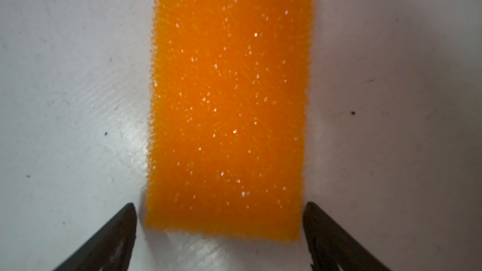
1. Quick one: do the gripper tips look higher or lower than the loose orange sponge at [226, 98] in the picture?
lower
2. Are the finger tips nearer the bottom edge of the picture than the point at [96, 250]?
no
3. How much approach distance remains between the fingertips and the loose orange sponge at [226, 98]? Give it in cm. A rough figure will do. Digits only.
3
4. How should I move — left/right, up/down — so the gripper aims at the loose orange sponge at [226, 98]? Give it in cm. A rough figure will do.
right by 0 and up by 5
